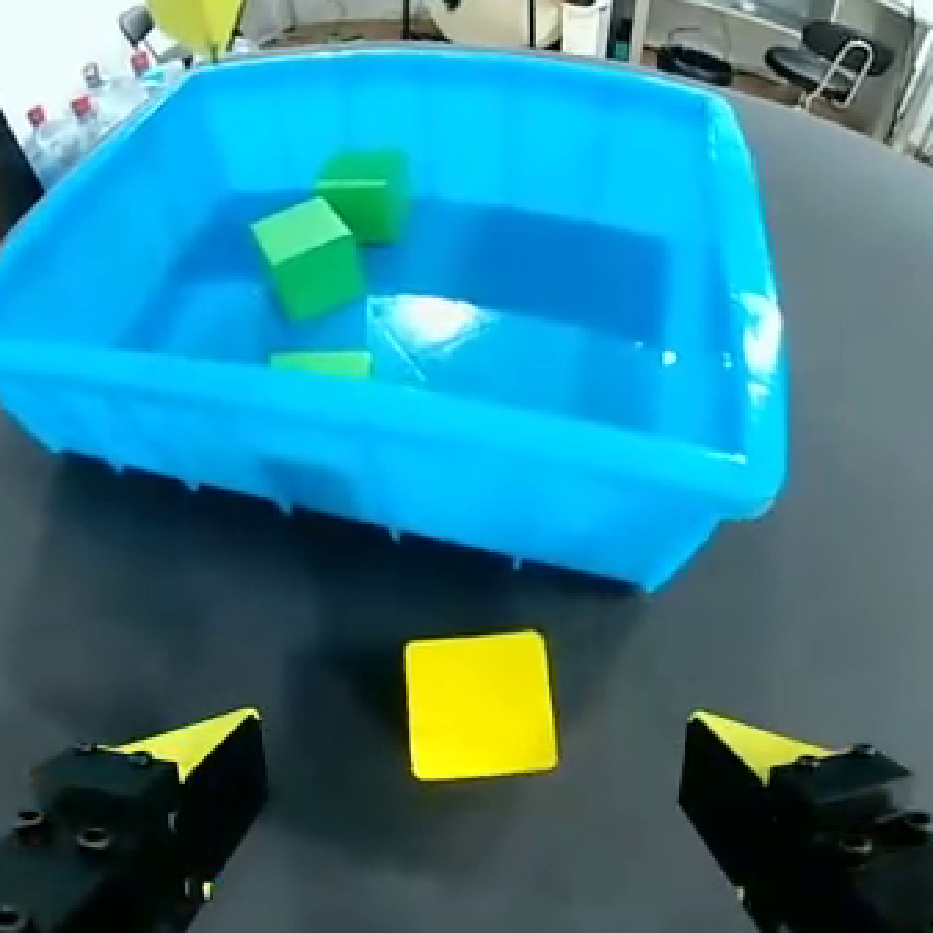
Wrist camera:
* **the yellow cube real width:** 3.1cm
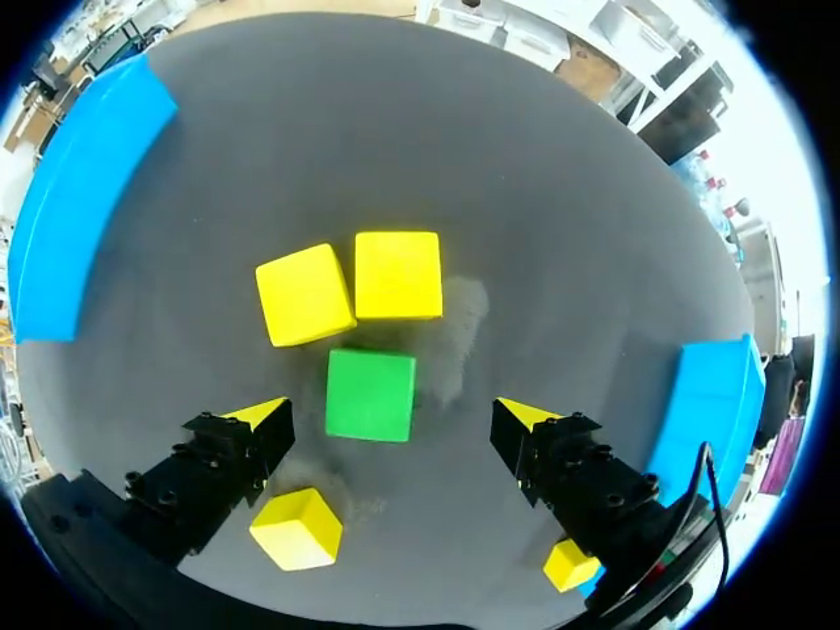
* **the green cube real width:** 2.8cm
